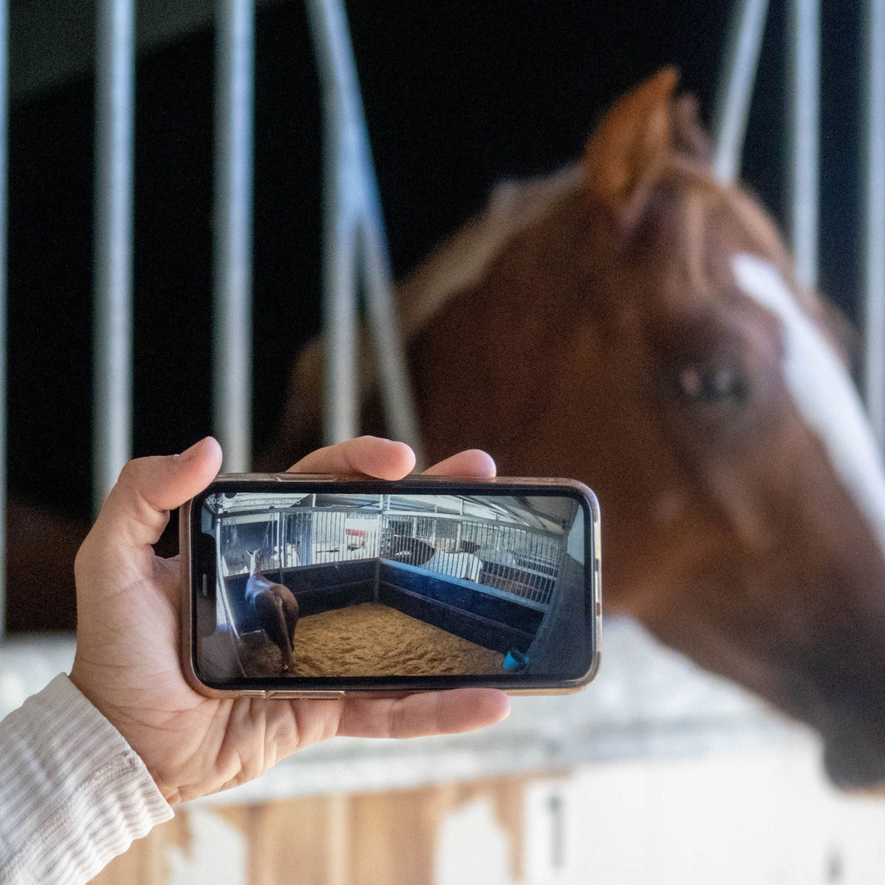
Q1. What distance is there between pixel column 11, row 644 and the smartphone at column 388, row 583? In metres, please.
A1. 0.244 metres

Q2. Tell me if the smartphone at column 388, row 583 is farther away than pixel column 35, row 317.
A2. no

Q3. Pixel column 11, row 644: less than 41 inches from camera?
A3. yes

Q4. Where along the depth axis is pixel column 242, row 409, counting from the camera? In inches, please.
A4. 21.4 inches

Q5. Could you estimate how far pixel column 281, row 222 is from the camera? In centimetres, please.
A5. 54.7 centimetres

